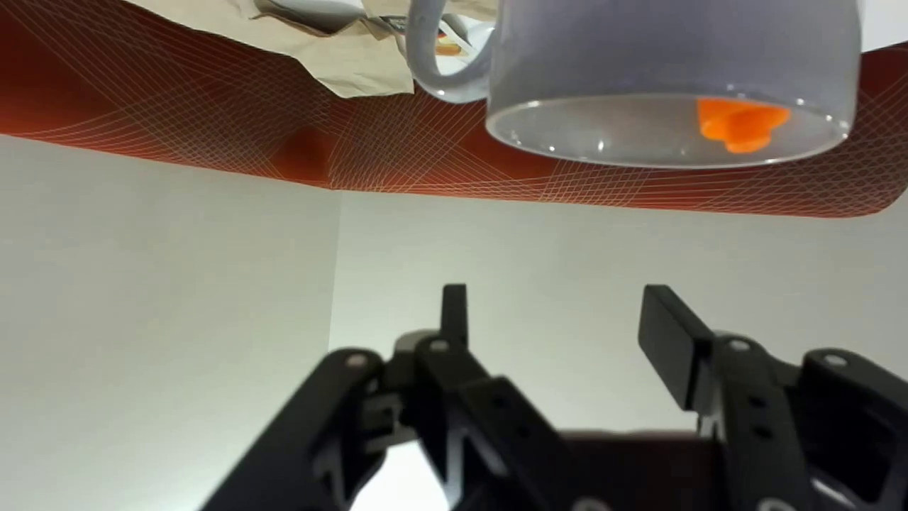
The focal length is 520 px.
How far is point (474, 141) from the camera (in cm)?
126.3
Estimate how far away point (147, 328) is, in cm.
128.8
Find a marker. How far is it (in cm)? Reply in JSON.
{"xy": [741, 126], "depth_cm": 13.2}
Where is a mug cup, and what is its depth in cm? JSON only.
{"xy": [660, 50], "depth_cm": 11.2}
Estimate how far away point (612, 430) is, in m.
1.37
